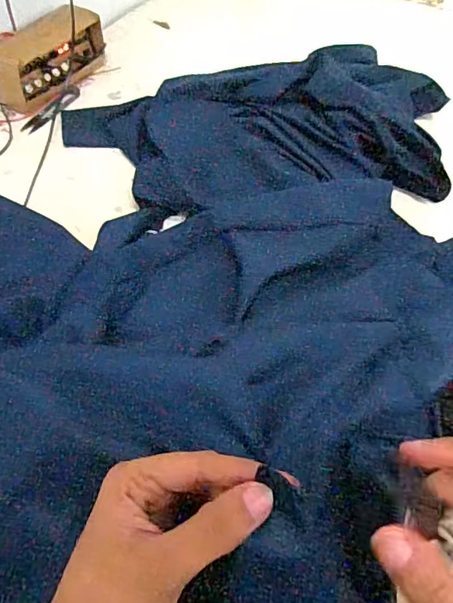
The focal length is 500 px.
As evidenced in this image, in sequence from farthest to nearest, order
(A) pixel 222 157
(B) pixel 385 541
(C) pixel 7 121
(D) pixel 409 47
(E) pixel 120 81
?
(D) pixel 409 47
(E) pixel 120 81
(C) pixel 7 121
(A) pixel 222 157
(B) pixel 385 541

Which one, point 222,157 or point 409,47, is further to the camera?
point 409,47

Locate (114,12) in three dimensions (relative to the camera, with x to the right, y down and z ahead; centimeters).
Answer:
(-19.5, -50.4, 81.7)

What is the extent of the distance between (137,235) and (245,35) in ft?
1.724

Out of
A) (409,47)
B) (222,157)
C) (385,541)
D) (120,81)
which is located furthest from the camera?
(409,47)

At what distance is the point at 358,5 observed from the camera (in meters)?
0.890

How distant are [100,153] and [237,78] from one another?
20.9 cm

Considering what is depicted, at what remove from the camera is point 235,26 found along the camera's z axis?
0.854 meters

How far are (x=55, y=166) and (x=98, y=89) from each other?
0.567 feet

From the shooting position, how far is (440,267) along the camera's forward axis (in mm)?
468

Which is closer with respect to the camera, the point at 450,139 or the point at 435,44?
the point at 450,139

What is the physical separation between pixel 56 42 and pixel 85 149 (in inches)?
7.73

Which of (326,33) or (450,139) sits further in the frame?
(326,33)

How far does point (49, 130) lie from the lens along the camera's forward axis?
644mm

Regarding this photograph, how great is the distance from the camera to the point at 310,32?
2.810 ft

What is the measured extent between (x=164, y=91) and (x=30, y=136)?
0.623ft

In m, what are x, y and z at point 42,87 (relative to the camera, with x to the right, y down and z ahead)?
(-0.264, -0.307, 0.673)

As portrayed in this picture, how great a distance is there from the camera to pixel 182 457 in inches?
9.89

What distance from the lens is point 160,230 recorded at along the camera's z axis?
53.4 centimetres

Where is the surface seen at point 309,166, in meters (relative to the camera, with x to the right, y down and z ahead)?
(0.094, -0.157, 0.572)

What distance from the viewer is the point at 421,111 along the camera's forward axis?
667 mm

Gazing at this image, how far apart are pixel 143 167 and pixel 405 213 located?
1.041 ft

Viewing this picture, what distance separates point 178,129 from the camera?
1.984ft
